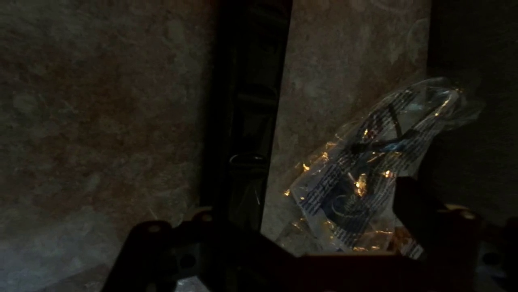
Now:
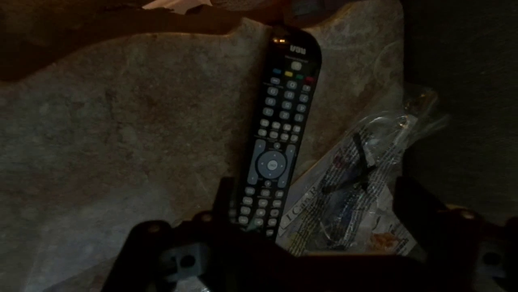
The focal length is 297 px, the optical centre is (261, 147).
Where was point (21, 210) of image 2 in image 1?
[13, 97]
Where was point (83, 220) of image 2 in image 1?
[96, 135]
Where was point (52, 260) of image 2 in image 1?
[39, 188]
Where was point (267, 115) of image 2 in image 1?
moved
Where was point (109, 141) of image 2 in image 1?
[151, 33]
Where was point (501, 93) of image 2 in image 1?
out of view
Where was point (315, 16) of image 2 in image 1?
out of view
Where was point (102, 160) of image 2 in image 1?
[137, 56]
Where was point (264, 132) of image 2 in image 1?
moved
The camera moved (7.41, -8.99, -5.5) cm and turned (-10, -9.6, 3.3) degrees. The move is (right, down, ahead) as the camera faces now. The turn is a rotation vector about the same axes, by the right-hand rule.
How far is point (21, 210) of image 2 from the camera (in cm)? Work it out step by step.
Match in image 1: (13, 97)
Lens distortion: small
Corrected for the turn = (13, 97) rotated by (10, 9.6, -3.3) degrees = (77, 63)
Shift in y = 63 - 210 = -147 px
Pixels from centre = 63 - 147 = -84 px
Depth = (focal length × move down - pixels from centre × move ahead) / shift = (297 × (-8.99) - (-84) × (-5.5)) / (-147) = (-2670.03 - 462) / (-147) = -3132.03 / (-147) = 21.3 cm
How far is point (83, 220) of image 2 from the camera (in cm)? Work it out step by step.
Match in image 1: (96, 135)
Lens distortion: small
Corrected for the turn = (96, 135) rotated by (10, 9.6, -3.3) degrees = (152, 93)
Shift in y = 93 - 220 = -127 px
Pixels from centre = 93 - 147 = -54 px
Depth = (focal length × move down - pixels from centre × move ahead) / shift = (297 × (-8.99) - (-54) × (-5.5)) / (-127) = (-2670.03 - 297) / (-127) = -2967.03 / (-127) = 23.4 cm
